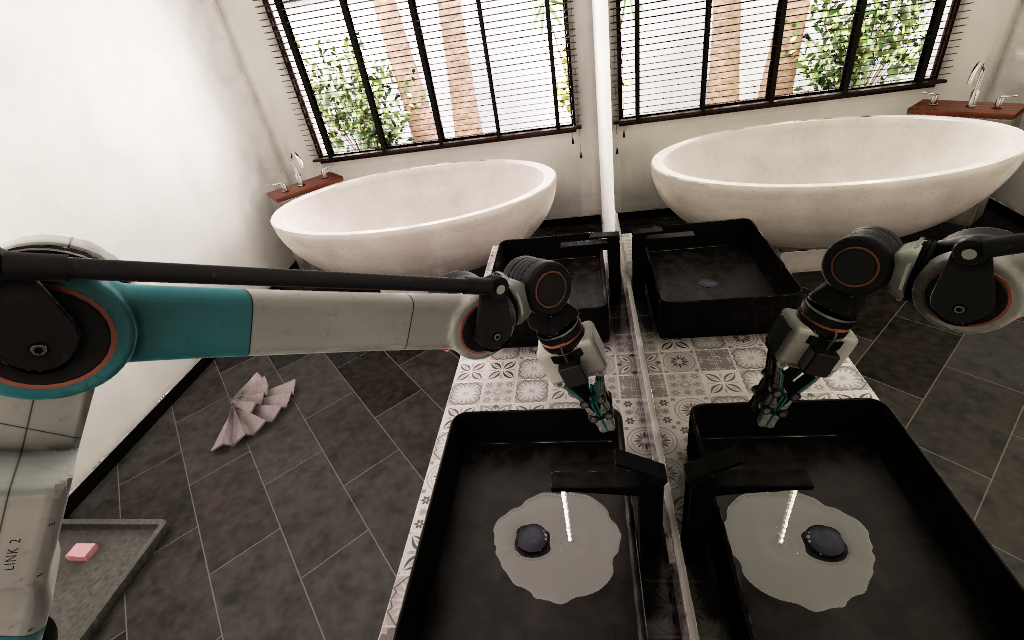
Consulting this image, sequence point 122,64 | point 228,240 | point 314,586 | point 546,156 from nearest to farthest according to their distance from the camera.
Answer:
point 314,586, point 122,64, point 228,240, point 546,156

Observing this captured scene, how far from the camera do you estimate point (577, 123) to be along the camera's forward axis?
386.4 cm

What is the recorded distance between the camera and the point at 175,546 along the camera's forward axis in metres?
2.166

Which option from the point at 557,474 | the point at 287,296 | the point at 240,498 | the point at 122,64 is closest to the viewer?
the point at 287,296

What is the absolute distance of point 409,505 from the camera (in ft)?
7.101

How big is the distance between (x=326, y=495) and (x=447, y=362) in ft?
3.293

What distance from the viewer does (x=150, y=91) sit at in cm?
303.0

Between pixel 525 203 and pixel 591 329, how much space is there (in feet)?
8.198

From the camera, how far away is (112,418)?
8.732 ft

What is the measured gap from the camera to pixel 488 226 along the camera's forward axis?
302.5 cm

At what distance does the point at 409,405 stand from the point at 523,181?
192.9 centimetres

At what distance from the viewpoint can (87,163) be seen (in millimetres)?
2616

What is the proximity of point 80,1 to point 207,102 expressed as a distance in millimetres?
881

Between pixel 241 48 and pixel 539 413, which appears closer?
pixel 539 413

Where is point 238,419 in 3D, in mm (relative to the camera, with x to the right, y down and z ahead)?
(-1522, 554, 2751)

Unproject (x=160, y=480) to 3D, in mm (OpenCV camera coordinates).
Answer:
(-1784, 815, 2510)

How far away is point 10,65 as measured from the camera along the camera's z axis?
2.290 m

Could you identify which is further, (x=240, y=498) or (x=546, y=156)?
(x=546, y=156)

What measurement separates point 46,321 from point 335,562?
6.421ft

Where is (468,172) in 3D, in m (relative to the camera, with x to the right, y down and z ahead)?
(-0.347, -1.175, 3.939)

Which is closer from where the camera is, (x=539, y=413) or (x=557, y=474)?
(x=557, y=474)

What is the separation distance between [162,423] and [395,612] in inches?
103.74

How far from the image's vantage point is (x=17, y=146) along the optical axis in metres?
2.297
